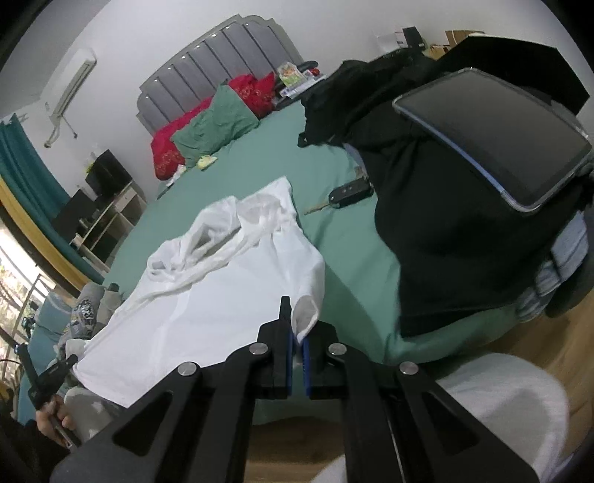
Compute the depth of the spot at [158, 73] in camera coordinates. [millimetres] Roughly 1221 mm
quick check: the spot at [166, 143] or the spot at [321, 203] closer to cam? The spot at [321, 203]
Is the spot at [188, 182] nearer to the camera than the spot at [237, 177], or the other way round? The spot at [237, 177]
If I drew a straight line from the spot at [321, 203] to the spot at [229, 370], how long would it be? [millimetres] Roughly 300 mm
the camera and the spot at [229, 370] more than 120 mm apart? No
